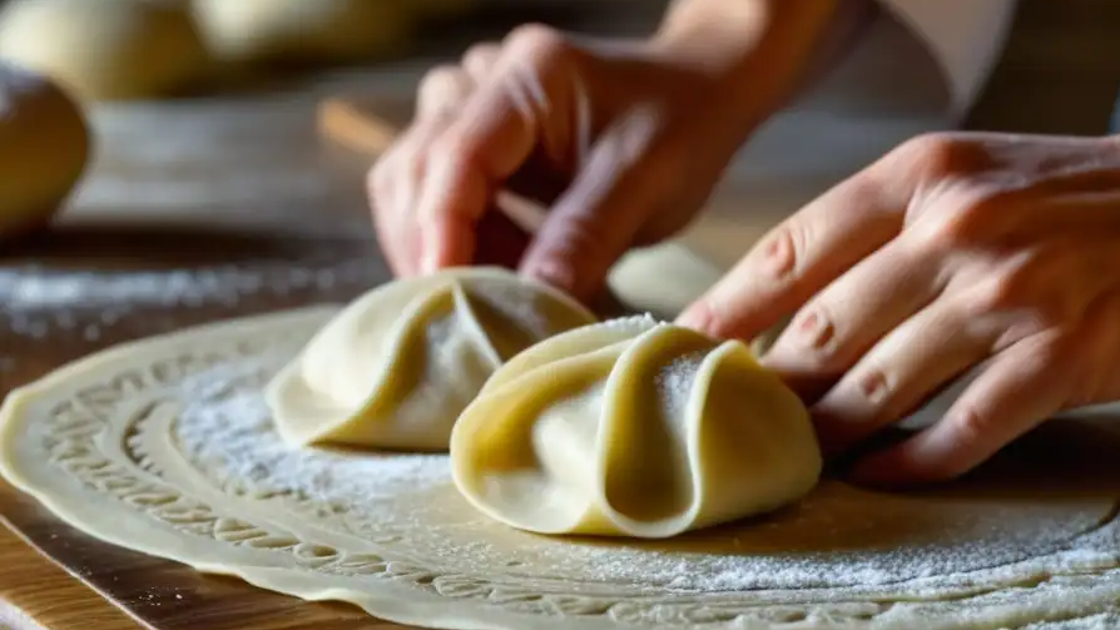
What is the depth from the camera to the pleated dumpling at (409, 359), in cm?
86.3
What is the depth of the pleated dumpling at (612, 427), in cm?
80.9
